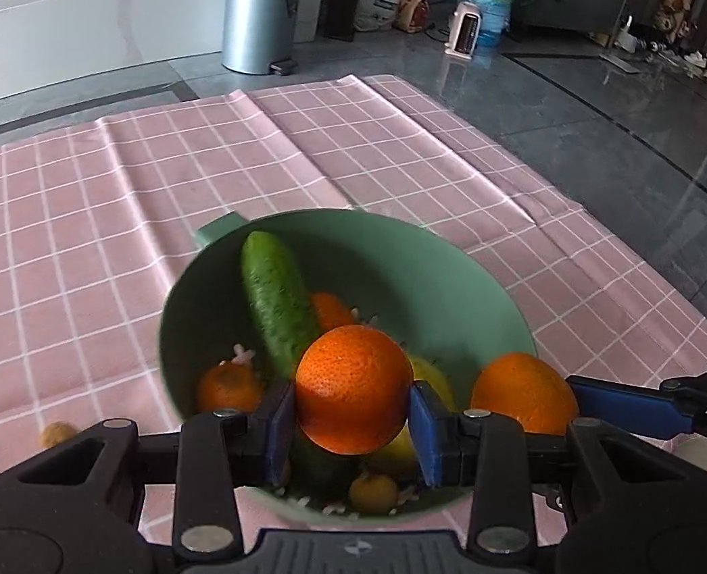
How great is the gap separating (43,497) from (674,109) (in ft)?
10.760

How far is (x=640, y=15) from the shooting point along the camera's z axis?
3196mm

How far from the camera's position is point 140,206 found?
0.404 m

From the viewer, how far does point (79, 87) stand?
1.350 m

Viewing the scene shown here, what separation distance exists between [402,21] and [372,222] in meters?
2.158

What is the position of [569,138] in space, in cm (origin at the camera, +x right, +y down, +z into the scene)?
(79.3, -54.4, 167.7)

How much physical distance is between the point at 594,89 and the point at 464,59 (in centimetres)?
75.7

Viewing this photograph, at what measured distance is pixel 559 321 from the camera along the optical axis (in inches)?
15.56

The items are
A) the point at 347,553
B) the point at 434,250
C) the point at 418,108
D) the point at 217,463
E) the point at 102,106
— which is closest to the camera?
the point at 347,553

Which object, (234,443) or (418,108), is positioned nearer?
(234,443)

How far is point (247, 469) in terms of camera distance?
9.8 cm

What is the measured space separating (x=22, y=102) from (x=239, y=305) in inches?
58.15

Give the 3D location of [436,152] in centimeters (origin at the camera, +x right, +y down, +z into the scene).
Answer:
(9.3, -15.1, 55.1)

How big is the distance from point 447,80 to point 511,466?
1.946 metres

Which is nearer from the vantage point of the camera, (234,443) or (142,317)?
(234,443)

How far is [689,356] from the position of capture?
0.391 metres

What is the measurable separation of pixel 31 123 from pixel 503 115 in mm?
1551

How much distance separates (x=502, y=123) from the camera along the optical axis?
1.626m

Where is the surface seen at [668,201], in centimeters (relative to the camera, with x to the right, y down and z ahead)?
(113.1, -30.0, 153.8)

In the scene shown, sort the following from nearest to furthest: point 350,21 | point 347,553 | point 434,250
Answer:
1. point 347,553
2. point 434,250
3. point 350,21

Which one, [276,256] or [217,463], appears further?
[276,256]

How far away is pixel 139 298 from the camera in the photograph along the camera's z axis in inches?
13.30

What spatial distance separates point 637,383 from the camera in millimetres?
361
